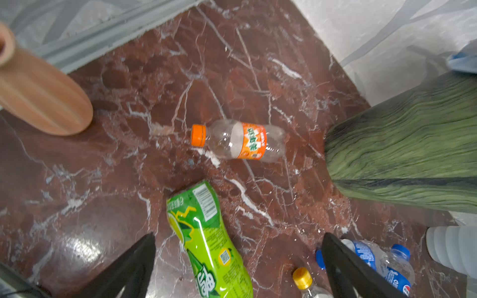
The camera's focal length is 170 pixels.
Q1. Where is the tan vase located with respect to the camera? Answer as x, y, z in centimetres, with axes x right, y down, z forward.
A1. (-17.4, -4.3, 14.9)

